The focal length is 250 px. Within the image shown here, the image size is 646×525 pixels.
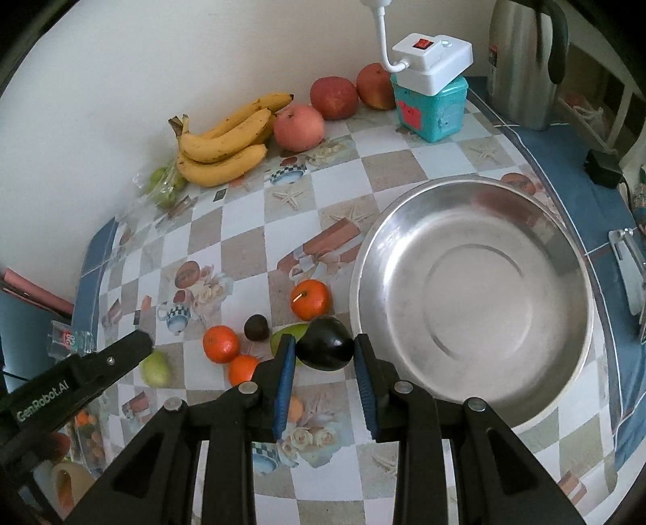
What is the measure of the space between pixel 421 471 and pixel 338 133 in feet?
1.261

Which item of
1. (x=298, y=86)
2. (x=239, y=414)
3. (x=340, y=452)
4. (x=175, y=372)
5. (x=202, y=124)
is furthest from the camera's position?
(x=202, y=124)

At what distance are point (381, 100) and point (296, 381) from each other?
0.390m

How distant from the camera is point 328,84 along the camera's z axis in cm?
29.2

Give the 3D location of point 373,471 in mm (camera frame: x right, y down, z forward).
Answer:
(46, 173, 168)

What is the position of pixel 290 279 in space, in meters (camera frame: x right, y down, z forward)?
(-0.033, 0.002, 0.259)

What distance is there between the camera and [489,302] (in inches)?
7.49

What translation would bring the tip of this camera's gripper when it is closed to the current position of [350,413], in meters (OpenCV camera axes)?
(0.024, 0.084, 0.066)

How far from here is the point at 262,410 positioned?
69mm

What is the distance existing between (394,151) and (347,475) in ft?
1.204

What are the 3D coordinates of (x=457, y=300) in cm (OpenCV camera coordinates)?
(12.4, 2.1, 20.2)

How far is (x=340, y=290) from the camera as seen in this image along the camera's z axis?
23.9cm

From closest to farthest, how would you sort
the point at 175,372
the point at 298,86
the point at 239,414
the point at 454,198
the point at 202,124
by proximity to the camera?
the point at 239,414 < the point at 454,198 < the point at 175,372 < the point at 298,86 < the point at 202,124

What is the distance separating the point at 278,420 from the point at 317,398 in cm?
15.7

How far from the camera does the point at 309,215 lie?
11.03 inches

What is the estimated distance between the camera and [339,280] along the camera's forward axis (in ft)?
0.799

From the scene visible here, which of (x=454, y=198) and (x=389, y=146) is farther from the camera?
(x=389, y=146)

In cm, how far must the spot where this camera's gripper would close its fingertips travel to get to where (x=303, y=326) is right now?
8.2

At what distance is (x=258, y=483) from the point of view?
18.8 centimetres

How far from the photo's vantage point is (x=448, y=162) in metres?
0.252

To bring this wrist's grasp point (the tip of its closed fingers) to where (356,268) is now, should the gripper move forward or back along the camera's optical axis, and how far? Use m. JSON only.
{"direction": "forward", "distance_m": 0.078}

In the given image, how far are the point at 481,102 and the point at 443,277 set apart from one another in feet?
1.107

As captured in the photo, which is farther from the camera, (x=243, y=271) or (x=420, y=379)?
(x=243, y=271)

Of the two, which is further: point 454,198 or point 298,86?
point 298,86

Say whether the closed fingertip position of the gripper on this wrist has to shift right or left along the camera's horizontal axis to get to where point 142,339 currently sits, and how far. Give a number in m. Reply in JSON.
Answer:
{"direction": "left", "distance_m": 0.118}

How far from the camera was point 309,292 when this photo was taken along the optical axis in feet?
0.711

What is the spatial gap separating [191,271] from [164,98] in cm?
34.7
